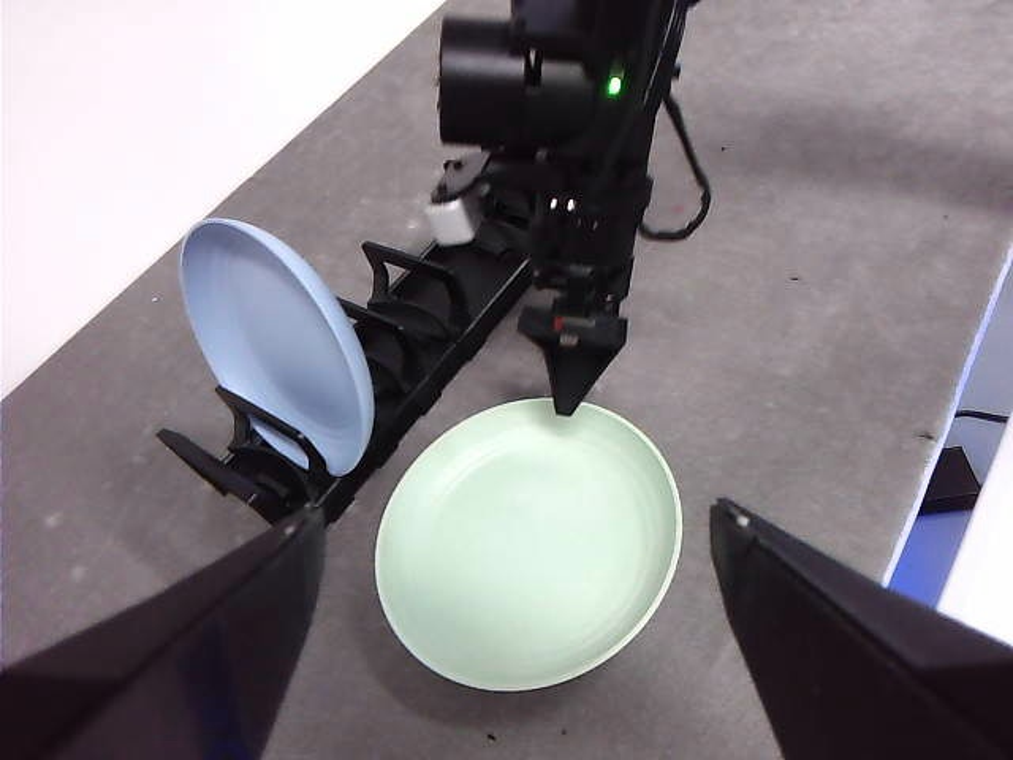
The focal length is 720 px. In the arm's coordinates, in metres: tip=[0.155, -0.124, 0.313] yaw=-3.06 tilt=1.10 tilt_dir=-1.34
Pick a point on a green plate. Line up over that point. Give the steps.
Green plate: pixel (531, 547)
Spot straight below the gripper: below the image
Gap right in the image ≈ -0.080 m
Gap up in the image ≈ 0.163 m
Image right, in the arm's axes = (cos(yaw), sin(yaw)) = (cos(-3.06), sin(-3.06)) = (-0.997, -0.082)
Image up, in the arm's axes = (-sin(yaw), cos(yaw)) = (0.082, -0.997)
Move = gap right × image right + gap up × image up = -0.080 × (-0.997, -0.082) + 0.163 × (0.082, -0.997) = (0.093, -0.156) m
Goal = tip + move = (0.155, -0.124) + (0.093, -0.156) = (0.248, -0.280) m
Length of the move = √(0.093² + (-0.156)²) = 0.182 m
Lined up to begin with (within 0.02 m)? 0.182 ≥ 0.02, so no
